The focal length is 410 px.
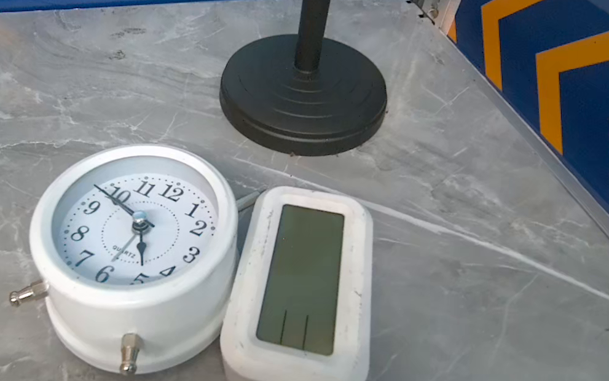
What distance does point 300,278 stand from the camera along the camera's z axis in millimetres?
168

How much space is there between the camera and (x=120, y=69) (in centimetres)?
29.5

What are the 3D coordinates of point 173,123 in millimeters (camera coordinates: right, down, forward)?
(-88, -42, 264)

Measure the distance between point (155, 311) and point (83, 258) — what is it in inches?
1.46

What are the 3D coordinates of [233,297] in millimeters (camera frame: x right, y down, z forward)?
(-29, 39, 158)

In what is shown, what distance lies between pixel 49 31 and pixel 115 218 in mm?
246

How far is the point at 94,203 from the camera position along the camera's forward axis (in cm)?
16.0

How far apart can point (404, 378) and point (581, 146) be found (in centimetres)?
26.0

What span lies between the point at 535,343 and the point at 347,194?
0.108 metres

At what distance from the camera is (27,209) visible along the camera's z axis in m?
0.204

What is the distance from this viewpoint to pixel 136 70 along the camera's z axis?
0.297m

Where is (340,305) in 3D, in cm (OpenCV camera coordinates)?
(1.3, 4.2, 16.2)

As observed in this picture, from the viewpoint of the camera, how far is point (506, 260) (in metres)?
0.230

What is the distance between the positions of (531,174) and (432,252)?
9.6cm

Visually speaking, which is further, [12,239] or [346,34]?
[346,34]

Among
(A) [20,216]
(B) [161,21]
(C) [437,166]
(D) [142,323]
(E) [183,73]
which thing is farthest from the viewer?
(B) [161,21]

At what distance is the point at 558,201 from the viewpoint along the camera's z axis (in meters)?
0.264

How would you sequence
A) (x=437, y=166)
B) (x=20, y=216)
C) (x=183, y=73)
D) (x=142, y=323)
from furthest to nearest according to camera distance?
(x=183, y=73) > (x=437, y=166) > (x=20, y=216) > (x=142, y=323)

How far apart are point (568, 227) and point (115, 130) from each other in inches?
10.61

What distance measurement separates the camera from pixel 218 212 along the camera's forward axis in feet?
0.552

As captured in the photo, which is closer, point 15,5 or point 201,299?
point 201,299

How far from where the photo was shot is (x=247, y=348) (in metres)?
0.146

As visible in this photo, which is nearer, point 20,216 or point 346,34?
point 20,216
